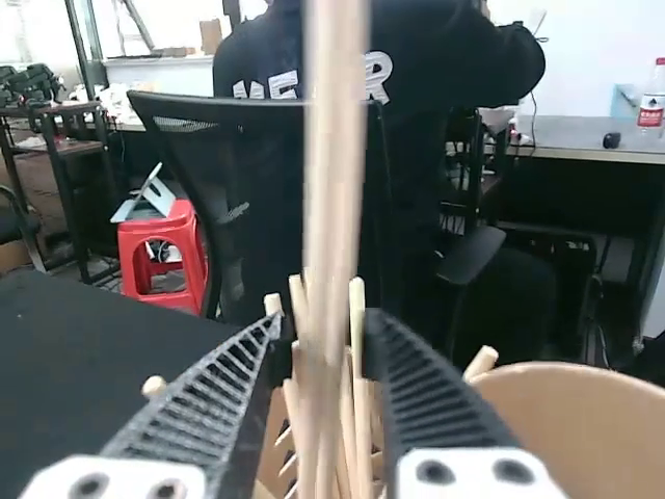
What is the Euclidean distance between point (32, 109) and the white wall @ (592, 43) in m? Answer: 2.1 meters
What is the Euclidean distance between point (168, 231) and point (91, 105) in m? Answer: 0.8 meters
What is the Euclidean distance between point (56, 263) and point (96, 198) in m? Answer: 0.3 meters
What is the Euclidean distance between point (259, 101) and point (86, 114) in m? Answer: 1.7 meters
